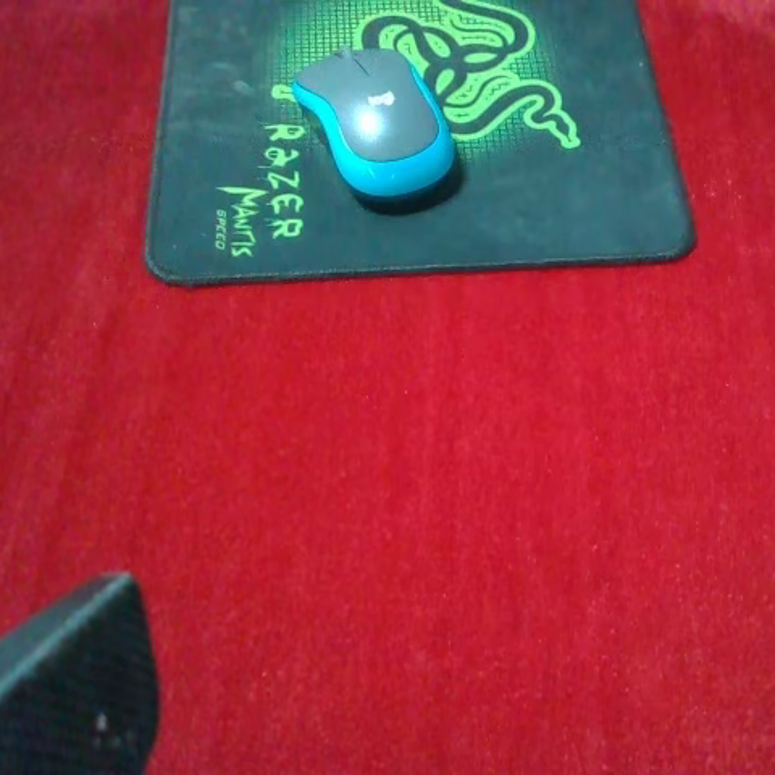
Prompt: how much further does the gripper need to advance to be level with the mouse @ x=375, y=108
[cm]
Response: 34.5

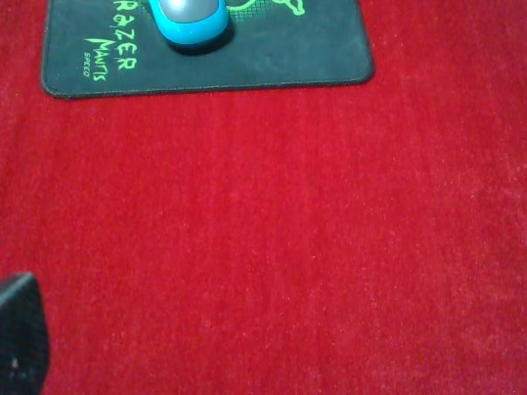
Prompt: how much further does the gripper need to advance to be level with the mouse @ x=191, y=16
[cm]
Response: 33.6

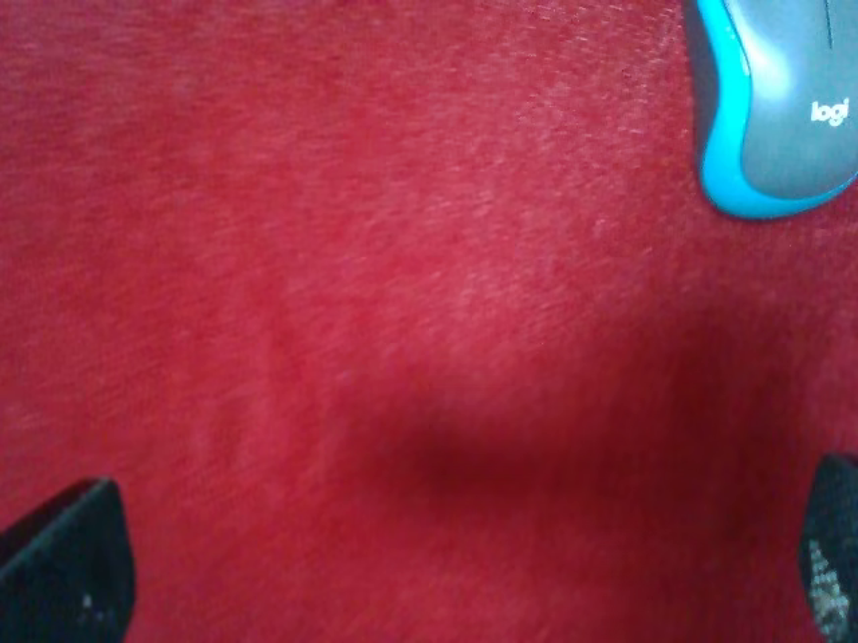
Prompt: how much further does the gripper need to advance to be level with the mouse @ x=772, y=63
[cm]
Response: 12.7

